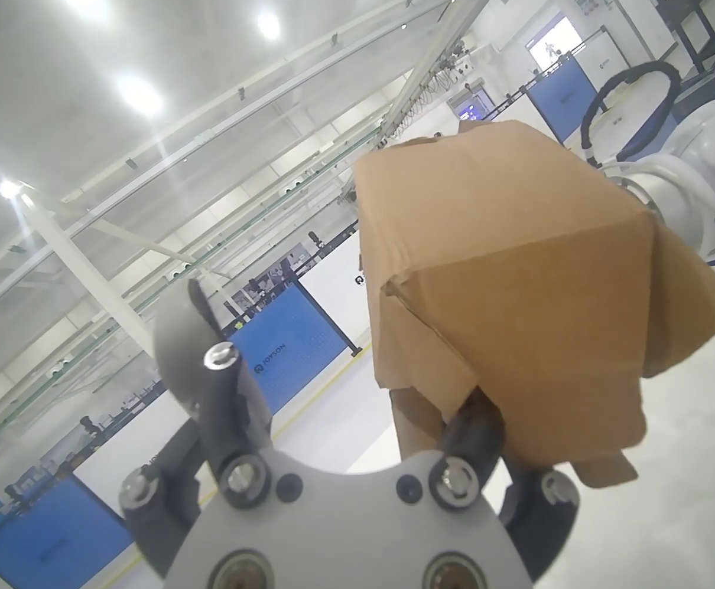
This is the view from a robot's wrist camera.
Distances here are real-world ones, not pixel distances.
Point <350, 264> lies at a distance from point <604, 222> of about 133.5 inches.
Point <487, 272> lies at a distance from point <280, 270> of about 231.1 inches.
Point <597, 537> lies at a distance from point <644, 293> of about 13.5 inches.
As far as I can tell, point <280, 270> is 224.8 inches from the camera.
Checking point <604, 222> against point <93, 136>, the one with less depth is point <604, 222>.
